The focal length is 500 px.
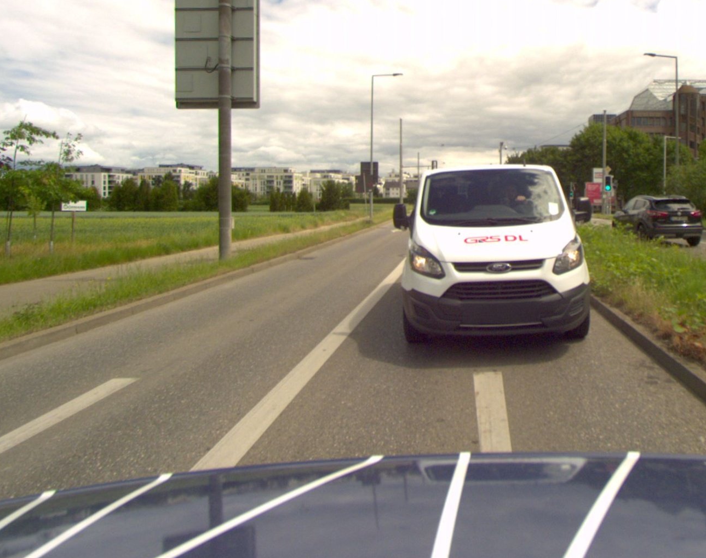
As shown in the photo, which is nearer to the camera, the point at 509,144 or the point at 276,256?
the point at 276,256

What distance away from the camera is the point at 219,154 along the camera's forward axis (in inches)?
530

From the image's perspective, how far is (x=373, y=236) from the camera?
22.8 meters

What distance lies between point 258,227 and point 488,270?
1215 inches

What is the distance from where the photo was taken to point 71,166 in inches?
872

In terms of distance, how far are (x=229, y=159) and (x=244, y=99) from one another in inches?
63.5

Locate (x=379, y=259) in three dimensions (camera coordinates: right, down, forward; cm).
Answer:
(86, -55, 1422)

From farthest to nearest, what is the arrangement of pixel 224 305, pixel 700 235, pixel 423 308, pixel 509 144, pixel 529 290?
pixel 509 144
pixel 700 235
pixel 224 305
pixel 423 308
pixel 529 290

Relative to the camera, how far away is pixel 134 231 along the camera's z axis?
33.4 meters

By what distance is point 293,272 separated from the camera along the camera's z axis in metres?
12.6

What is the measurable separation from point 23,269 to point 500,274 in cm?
1646

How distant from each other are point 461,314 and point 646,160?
227 feet

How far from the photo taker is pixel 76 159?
73.3ft

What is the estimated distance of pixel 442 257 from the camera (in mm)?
4703

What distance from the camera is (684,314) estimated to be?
15.9 feet

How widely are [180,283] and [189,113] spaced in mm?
5853

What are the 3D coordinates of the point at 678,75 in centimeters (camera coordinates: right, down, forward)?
(1842, -1137, 2382)

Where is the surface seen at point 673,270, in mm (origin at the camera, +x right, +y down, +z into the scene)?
(5043, -64, 7028)

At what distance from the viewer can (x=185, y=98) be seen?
13.8 metres

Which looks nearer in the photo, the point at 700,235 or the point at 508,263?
the point at 508,263

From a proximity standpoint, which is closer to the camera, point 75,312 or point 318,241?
point 75,312

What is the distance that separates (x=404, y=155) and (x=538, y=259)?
179 feet

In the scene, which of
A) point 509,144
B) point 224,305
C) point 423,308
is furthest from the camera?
point 509,144
